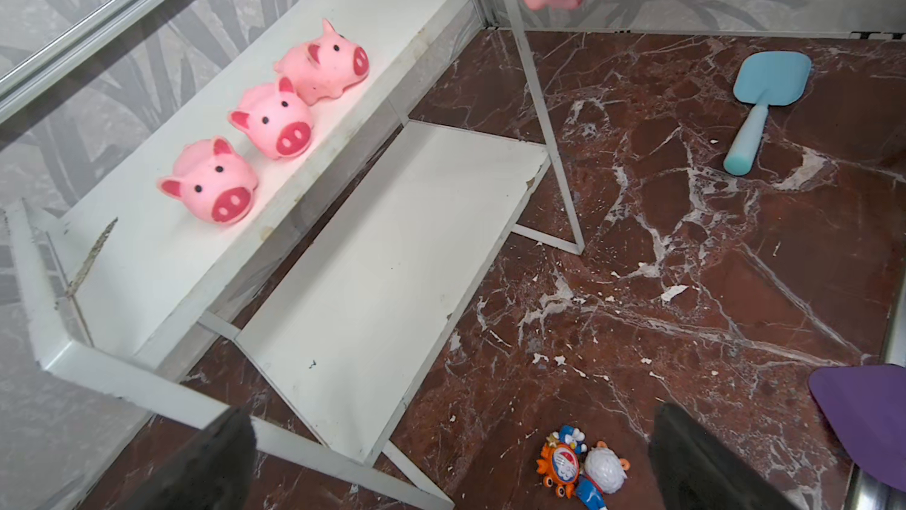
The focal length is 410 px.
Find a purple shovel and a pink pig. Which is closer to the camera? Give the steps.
Purple shovel: at (897, 433), depth ≈ 28.4 cm
Pink pig: at (210, 180), depth ≈ 17.4 cm
Comparison: 17.4 < 28.4
Closer to the camera: pink pig
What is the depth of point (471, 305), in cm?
50.4
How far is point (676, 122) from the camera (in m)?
0.55
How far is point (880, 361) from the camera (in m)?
0.33
